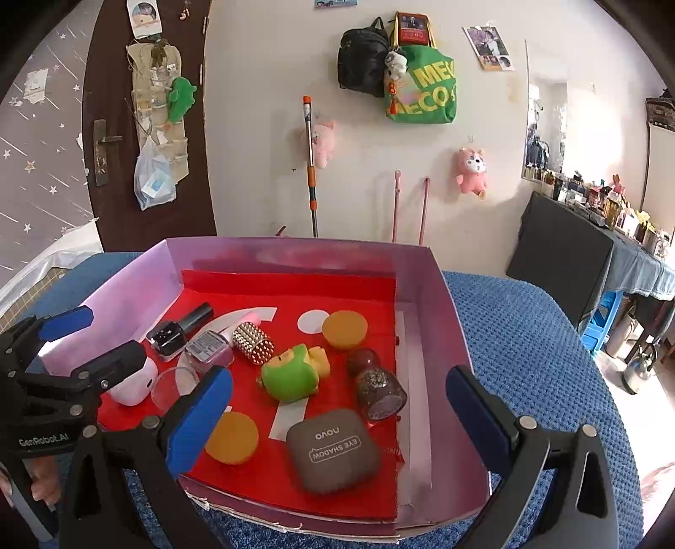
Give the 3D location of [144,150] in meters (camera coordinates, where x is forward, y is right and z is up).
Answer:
(0.696, -0.773, 0.567)

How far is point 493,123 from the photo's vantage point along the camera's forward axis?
2.941 ft

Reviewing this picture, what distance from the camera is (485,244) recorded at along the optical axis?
125.5cm

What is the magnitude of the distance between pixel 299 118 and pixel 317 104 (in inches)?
4.46

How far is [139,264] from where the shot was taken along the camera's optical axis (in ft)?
0.75

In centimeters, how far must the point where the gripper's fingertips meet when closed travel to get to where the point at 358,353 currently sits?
5.5

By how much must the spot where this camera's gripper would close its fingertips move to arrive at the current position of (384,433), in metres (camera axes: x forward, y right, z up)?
(0.020, 0.029, -0.055)

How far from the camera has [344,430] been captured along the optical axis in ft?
0.44

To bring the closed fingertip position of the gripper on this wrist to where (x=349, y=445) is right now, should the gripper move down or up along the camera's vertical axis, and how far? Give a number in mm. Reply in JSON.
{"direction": "down", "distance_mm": 48}

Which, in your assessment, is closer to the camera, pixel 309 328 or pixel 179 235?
pixel 309 328

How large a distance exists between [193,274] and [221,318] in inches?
2.97

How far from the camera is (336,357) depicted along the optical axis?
20.6 centimetres

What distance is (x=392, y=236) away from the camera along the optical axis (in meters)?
1.32

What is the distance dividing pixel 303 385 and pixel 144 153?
1.11 metres

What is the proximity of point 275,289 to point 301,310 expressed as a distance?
0.128 ft

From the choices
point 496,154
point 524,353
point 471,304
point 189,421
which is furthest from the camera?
point 496,154

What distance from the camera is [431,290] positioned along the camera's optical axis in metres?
0.21

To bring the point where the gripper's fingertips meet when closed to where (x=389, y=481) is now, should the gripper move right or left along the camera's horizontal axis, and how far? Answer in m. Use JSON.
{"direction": "right", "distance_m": 0.029}

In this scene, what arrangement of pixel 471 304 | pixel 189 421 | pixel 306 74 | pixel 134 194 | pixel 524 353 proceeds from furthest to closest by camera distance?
pixel 306 74 > pixel 134 194 > pixel 471 304 > pixel 524 353 > pixel 189 421

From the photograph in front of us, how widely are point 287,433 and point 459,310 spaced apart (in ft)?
0.71

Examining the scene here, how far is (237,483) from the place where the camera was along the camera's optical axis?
116 millimetres

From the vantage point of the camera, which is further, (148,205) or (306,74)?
(306,74)

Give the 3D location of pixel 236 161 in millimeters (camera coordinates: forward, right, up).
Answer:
(1194, -548, 709)

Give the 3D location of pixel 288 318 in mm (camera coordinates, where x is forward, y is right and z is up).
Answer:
(248, -48, -25)

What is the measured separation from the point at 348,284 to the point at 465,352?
0.497 ft

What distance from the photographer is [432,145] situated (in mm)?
1025
